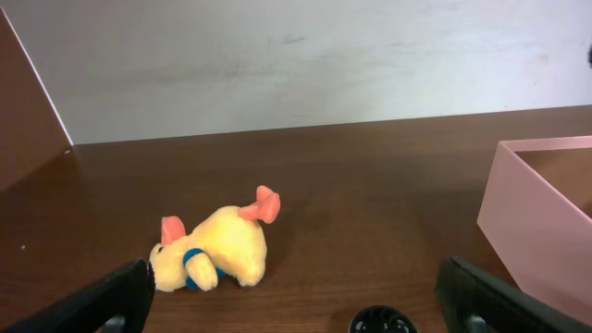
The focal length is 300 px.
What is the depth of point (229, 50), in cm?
55.3
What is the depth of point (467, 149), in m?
0.48
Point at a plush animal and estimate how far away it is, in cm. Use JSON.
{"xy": [223, 249], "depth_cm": 28.3}
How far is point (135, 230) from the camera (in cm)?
38.8
